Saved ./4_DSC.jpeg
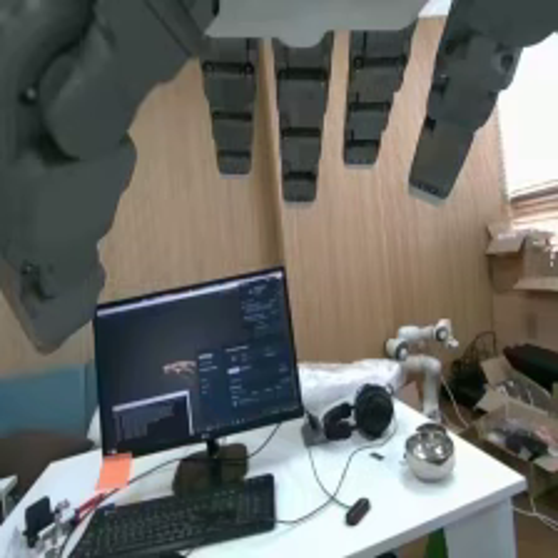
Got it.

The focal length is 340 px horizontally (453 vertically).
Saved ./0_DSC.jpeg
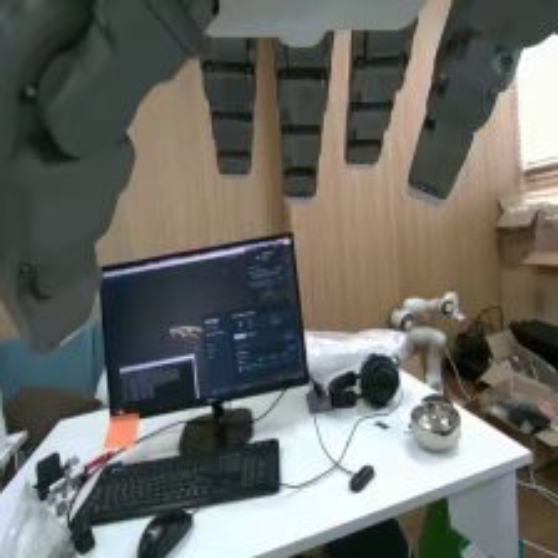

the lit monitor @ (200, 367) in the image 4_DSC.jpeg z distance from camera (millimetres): 934
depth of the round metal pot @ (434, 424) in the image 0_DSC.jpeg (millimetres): 773
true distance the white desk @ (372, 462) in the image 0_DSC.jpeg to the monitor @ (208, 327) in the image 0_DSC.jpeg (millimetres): 487
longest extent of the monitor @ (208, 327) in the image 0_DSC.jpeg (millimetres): 526
